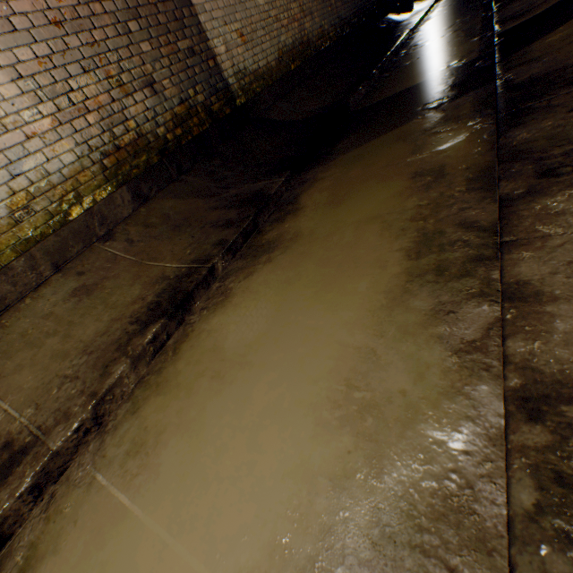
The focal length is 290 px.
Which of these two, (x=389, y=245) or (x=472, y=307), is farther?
(x=389, y=245)

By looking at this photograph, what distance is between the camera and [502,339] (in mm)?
806

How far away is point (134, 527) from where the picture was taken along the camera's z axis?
1.00 m

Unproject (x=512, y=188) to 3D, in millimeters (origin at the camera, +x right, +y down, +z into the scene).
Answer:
(969, -420, 1229)

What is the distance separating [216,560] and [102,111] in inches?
141

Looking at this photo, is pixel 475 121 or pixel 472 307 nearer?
pixel 472 307

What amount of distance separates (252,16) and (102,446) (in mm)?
6041

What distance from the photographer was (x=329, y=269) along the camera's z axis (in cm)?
159

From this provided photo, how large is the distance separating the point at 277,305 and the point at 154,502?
3.14 feet

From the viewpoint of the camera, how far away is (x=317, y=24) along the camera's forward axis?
6.33 metres

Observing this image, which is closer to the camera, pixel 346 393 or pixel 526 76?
pixel 346 393

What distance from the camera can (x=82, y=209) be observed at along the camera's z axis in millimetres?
2680

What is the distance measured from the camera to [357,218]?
1855mm

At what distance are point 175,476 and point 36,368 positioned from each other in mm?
1407

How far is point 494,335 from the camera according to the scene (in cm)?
94

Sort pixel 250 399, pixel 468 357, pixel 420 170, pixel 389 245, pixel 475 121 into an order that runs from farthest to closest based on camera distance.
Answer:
pixel 475 121 → pixel 420 170 → pixel 389 245 → pixel 250 399 → pixel 468 357

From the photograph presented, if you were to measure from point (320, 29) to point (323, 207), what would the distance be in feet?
22.1

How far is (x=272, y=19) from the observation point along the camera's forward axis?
5.03 metres

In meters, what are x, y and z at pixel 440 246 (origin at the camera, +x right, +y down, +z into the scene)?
(0.72, -0.19, 1.35)

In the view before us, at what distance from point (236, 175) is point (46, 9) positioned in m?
2.04

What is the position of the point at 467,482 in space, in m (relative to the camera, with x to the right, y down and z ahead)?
(0.45, 0.48, 0.71)

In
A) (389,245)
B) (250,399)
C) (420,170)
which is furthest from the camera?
(420,170)

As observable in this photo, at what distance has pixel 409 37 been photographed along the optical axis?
23.2ft
